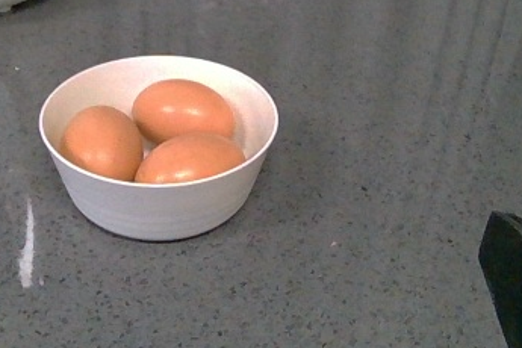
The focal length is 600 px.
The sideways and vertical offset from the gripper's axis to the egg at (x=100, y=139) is 0.045 m to the left and 0.096 m down.
